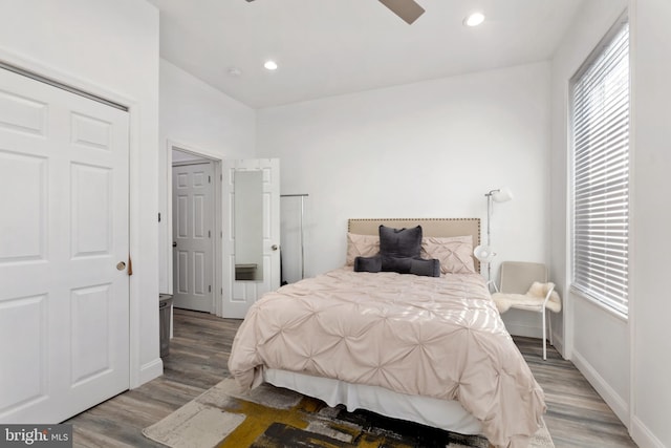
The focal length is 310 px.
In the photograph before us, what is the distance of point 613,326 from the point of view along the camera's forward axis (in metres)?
2.04

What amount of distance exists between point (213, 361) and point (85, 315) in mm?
1125

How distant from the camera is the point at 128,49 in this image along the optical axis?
2.30 m

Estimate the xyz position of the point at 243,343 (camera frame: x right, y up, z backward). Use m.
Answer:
(-0.61, -0.80, -2.04)

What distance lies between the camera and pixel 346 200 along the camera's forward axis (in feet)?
13.8

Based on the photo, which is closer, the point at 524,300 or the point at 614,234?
the point at 614,234

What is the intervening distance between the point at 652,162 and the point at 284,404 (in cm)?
258

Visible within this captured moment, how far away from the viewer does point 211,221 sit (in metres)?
4.30

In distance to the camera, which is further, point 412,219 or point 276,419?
point 412,219

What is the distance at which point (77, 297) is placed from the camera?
2000mm

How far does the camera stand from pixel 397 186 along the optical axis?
12.9 ft

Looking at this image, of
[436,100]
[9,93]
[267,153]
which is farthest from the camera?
[267,153]

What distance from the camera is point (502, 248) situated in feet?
11.4

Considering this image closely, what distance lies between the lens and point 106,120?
7.07 feet

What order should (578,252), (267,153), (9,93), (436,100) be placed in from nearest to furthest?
(9,93)
(578,252)
(436,100)
(267,153)

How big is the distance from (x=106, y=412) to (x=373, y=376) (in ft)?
5.86

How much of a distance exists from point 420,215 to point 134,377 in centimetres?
324

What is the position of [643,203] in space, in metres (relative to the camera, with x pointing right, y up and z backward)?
(1.68, 0.11, -1.68)

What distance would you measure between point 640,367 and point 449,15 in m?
2.78

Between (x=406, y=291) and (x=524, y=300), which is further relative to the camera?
(x=524, y=300)

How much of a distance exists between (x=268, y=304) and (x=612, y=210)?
8.10 ft

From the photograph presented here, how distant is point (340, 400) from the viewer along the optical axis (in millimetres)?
1952

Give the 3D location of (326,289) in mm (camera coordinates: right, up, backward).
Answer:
(-71, -520, -2449)
